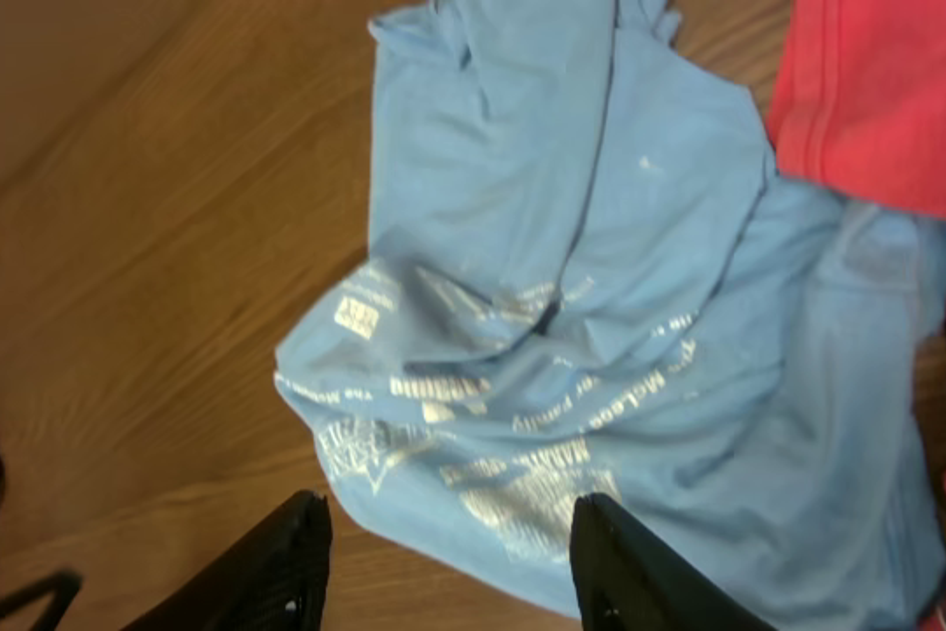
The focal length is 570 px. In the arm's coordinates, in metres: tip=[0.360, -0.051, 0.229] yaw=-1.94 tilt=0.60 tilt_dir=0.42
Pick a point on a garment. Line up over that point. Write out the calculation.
Garment: pixel (622, 325)
Going straight down, the gripper lands at: (641, 373)
Gap right in the picture ≈ -0.011 m
Gap up in the picture ≈ 0.026 m
Picture right, in the arm's axes = (cos(yaw), sin(yaw)) = (cos(-1.94), sin(-1.94)) = (-0.361, -0.933)
Picture up, in the arm's axes = (-sin(yaw), cos(yaw)) = (0.933, -0.361)
Move = gap right × picture right + gap up × picture up = -0.011 × (-0.361, -0.933) + 0.026 × (0.933, -0.361) = (0.028, 0.001) m
Goal = tip + move = (0.360, -0.051) + (0.028, 0.001) = (0.388, -0.050) m
Length of the move = √(0.028² + 0.001²) = 0.028 m
Lined up already (within 0.02 m)? 0.028 ≥ 0.02, so no
